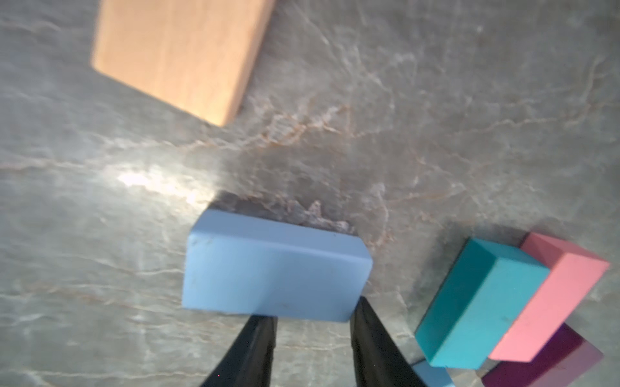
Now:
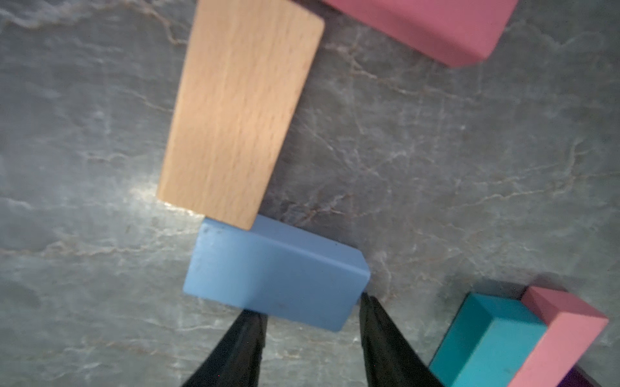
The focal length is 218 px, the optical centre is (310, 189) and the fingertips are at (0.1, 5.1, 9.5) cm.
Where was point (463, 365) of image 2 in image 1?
[458, 317]
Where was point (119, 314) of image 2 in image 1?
[62, 252]
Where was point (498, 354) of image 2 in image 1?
[498, 301]
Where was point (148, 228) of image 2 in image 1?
[93, 136]
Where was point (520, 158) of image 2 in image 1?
[537, 76]
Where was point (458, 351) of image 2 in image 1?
[454, 302]
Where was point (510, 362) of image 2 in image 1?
[509, 309]
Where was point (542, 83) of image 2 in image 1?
out of view
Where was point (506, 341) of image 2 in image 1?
[508, 285]
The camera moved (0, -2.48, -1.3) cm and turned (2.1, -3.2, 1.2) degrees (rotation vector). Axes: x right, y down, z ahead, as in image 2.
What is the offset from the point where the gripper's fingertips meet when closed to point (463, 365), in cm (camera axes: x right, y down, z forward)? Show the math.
Same point in image 1: (458, 317)
Lens distortion: small
Corrected for the turn = (458, 317) rotated by (-2.1, 3.2, -1.2) degrees = (483, 330)
Parallax in y = 330 - 365 = -35 px
Pixels from centre = 330 - 189 = 141 px
Depth = (focal length * move down - pixels from centre * move ahead) / parallax = (218 * (-2.48) - 141 * (-1.3)) / (-35) = (-540.64 - (-183.3)) / (-35) = -357.34 / (-35) = 10.2 cm
Right of the camera: about 7.2 cm
Down from the camera: about 7.7 cm
Offset = (right, down, depth) - fingertips = (7.2, 7.7, 10.2) - (0.1, 5.1, 9.5) = (7.1, 2.6, 0.7) cm
Would the fingertips close on that exact spot? no
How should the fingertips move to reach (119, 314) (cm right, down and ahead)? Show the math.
Same point in image 1: (62, 252)
Lens distortion: small
Corrected for the turn = (62, 252) rotated by (-2.1, 3.2, -1.2) degrees = (87, 262)
Parallax in y = 262 - 314 = -52 px
Pixels from centre = 262 - 189 = 73 px
Depth = (focal length * move down - pixels from centre * move ahead) / parallax = (218 * (-2.48) - 73 * (-1.3)) / (-52) = (-540.64 - (-94.9)) / (-52) = -445.74 / (-52) = 8.6 cm
Right of the camera: about -7.6 cm
Down from the camera: about 4.6 cm
Offset = (right, down, depth) - fingertips = (-7.6, 4.6, 8.6) - (0.1, 5.1, 9.5) = (-7.7, -0.5, -0.9) cm
Would the fingertips close on that exact spot? no
